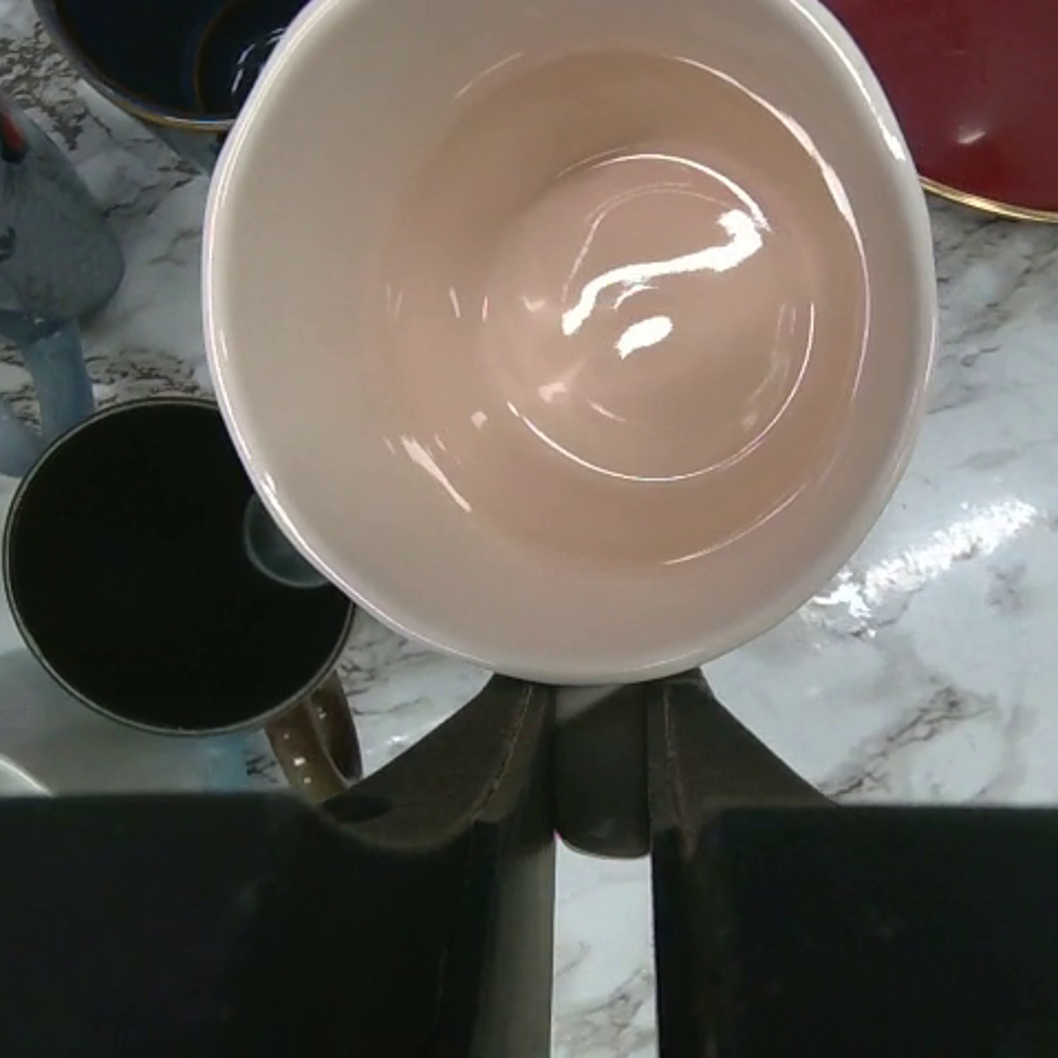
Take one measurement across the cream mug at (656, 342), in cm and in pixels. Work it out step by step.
Real size ≈ 8.6 cm
Edge pixels: (208, 342), (933, 342)
Size in the image = 933 − 208 = 725 px
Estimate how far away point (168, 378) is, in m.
0.242
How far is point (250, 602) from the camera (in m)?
0.230
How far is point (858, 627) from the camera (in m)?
0.272
